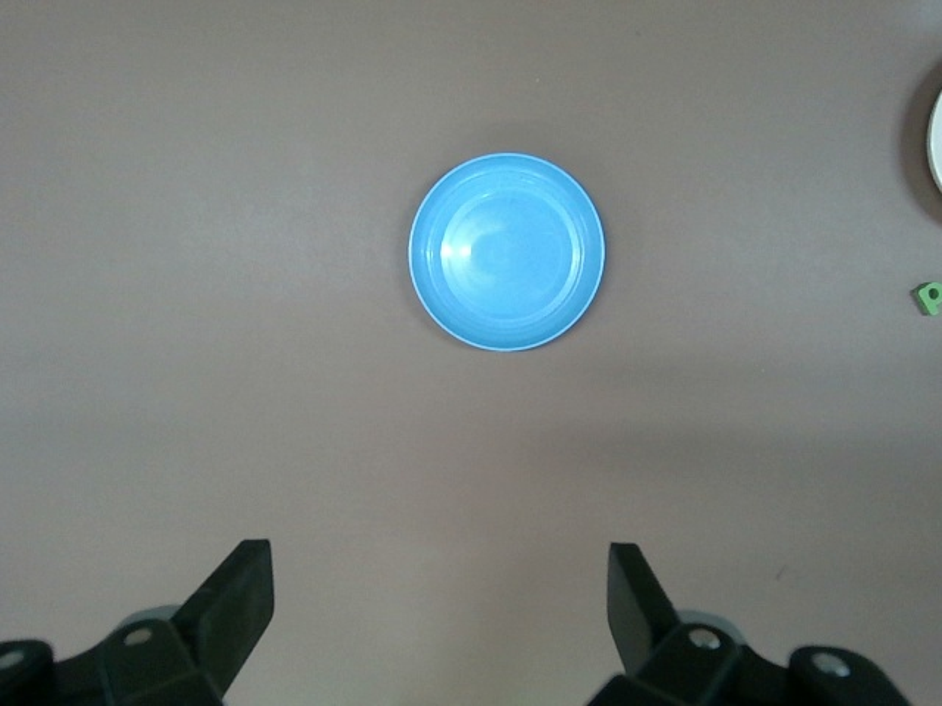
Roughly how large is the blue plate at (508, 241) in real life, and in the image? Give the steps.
True size ≈ 20.1 cm
Edges: (507, 153), (507, 350)
Apparent size = 350 − 153 = 197 px
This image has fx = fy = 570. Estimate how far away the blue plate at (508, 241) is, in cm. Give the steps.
Distance = focal length × true size ÷ apparent size = 570 × 20.1 ÷ 197 = 58.2 cm
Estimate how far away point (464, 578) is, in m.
0.65
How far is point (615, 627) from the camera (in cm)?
13.9
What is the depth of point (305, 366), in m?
0.63
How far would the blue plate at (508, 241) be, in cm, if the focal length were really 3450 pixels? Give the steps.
Distance = focal length × true size ÷ apparent size = 3450 × 20.1 ÷ 197 = 352.0 cm
